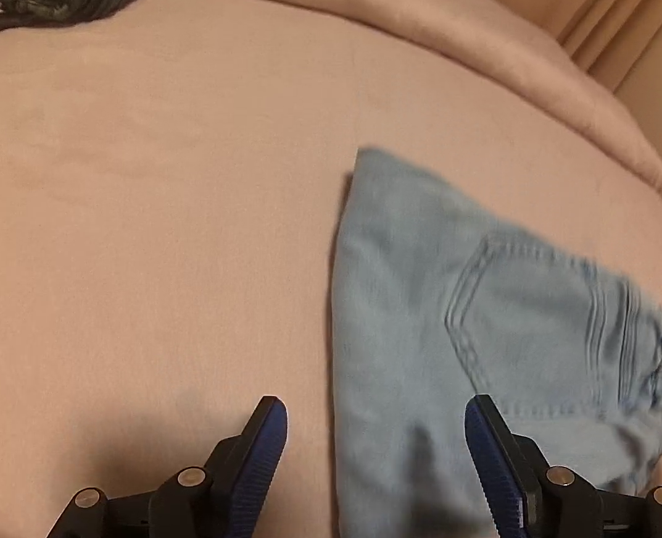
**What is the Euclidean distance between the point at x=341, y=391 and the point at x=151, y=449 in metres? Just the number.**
0.078

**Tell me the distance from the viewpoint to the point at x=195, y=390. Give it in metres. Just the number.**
0.138

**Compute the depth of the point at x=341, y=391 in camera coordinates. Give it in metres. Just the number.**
0.145

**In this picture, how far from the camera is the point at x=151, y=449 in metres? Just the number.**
0.118

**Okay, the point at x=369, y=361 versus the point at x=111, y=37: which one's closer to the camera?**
point at x=369, y=361

